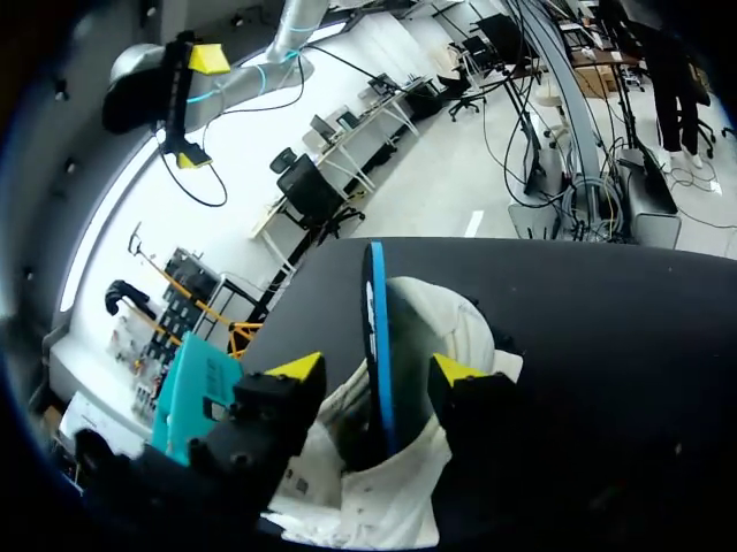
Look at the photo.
Give me the range from the camera to the point at 408,286. (Unit: metres)
0.16 metres

Which one is more in the foreground, the shoe at 456,317 or the point at 183,228?
The shoe at 456,317

I need the depth offset of the point at 335,69 relative to the point at 465,347, please. (Unit: metres)
3.08 metres

